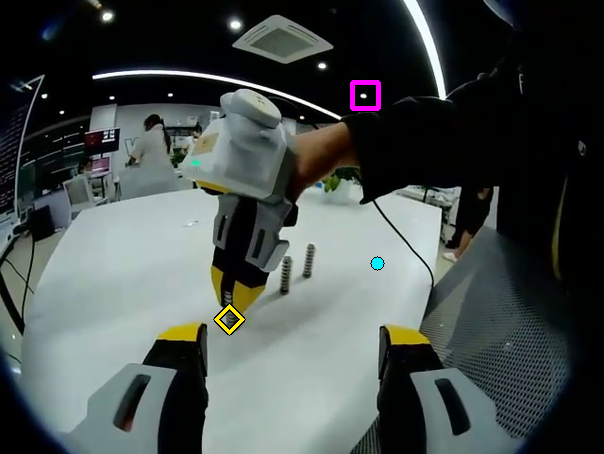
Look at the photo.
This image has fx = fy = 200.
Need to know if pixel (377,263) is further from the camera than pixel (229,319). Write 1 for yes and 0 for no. 1
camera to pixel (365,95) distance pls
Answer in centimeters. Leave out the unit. 380.2
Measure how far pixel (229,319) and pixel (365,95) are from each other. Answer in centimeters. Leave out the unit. 527.8
